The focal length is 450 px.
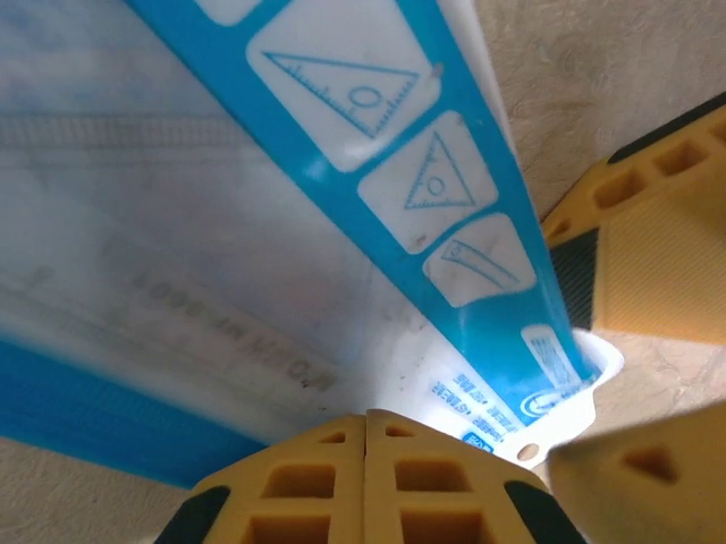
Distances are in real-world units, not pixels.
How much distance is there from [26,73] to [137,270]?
0.084 feet

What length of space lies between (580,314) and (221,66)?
0.09m

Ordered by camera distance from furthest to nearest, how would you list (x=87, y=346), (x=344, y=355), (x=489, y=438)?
(x=489, y=438) → (x=344, y=355) → (x=87, y=346)

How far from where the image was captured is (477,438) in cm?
12.2

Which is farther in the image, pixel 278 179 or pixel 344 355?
pixel 344 355

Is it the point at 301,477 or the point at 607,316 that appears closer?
the point at 301,477

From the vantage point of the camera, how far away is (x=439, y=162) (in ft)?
0.26

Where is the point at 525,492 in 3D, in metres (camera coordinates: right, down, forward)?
(0.023, 0.030, 0.060)

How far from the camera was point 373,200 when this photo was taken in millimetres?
74

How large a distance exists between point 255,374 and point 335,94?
0.157 ft

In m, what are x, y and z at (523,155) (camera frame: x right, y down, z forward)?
(0.034, -0.024, 0.091)

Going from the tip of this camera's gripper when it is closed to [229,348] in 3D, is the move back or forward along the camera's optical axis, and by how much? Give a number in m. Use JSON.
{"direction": "back", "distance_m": 0.020}

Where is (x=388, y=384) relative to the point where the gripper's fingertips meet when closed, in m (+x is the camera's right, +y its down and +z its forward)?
(0.004, -0.010, 0.002)

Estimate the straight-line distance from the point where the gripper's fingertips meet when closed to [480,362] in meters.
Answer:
0.03

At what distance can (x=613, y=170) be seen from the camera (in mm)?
90

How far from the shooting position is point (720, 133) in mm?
76

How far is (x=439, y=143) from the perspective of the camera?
76 millimetres

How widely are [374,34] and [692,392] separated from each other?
0.774ft

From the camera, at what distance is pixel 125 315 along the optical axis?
0.06m

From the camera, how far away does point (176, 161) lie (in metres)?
0.06

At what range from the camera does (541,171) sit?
0.10 m

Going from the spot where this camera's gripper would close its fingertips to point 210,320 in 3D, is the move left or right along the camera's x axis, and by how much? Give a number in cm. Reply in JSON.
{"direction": "left", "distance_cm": 2.5}

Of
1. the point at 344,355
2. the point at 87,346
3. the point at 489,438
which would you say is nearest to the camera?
the point at 87,346

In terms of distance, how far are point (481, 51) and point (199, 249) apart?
56 millimetres

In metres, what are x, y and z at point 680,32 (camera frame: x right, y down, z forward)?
(0.073, -0.055, 0.100)

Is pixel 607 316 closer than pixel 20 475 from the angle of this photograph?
No
